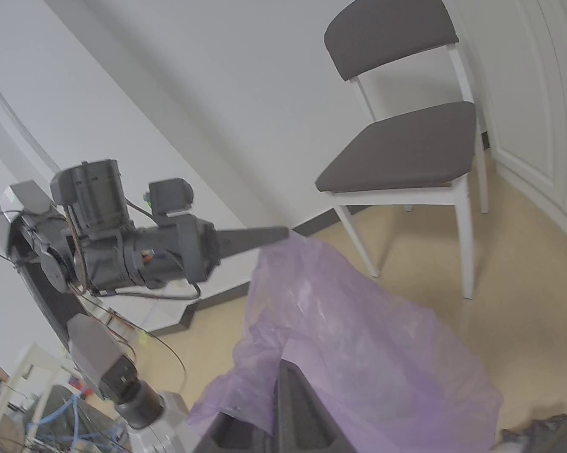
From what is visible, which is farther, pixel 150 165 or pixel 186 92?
pixel 186 92

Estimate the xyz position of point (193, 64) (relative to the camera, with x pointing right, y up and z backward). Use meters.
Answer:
(-0.374, 0.714, -0.799)

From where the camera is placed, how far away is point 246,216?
96.7 centimetres

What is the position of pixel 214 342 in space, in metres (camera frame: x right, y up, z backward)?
(-0.366, -0.611, -1.037)

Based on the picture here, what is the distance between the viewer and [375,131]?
0.638 meters

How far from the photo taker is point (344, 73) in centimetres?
64.6

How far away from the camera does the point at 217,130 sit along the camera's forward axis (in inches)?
38.31

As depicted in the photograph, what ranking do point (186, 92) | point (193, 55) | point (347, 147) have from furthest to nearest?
point (186, 92)
point (193, 55)
point (347, 147)

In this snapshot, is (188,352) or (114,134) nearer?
(114,134)

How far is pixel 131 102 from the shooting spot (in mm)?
643

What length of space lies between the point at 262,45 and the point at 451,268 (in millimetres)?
1079

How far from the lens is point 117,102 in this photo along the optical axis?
63.7 centimetres

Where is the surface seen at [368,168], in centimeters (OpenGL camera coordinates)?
(19.6, 13.5, -49.0)

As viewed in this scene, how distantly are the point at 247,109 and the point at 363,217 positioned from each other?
75.1cm

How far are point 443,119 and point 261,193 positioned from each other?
0.856 m

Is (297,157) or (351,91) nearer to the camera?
(351,91)

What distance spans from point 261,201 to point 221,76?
62.8 centimetres

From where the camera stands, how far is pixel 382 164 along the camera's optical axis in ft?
1.535

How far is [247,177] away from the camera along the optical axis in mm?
1098

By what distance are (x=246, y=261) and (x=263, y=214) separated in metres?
0.251

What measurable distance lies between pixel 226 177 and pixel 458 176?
0.864m

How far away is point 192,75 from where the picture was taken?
2.713ft

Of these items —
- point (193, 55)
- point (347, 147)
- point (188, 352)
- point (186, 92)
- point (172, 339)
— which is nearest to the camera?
point (347, 147)
